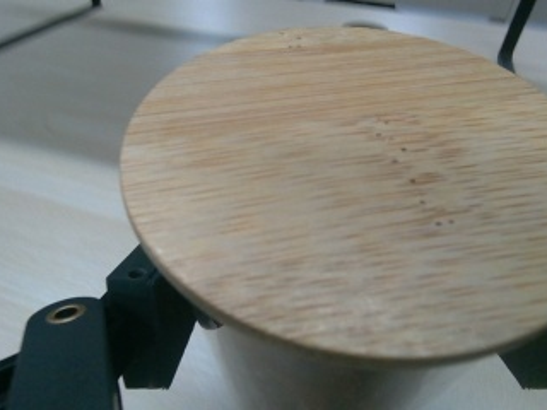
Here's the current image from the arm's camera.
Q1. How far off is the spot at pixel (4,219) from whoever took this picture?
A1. 10 inches

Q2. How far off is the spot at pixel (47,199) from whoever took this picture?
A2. 10 inches

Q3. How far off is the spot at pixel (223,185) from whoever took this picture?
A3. 3 inches

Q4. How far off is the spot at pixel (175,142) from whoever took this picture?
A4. 3 inches

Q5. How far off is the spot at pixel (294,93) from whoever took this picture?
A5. 3 inches

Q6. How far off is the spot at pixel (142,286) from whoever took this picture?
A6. 3 inches

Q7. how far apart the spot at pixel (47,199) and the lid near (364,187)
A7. 10 inches

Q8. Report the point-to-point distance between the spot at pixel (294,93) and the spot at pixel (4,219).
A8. 10 inches

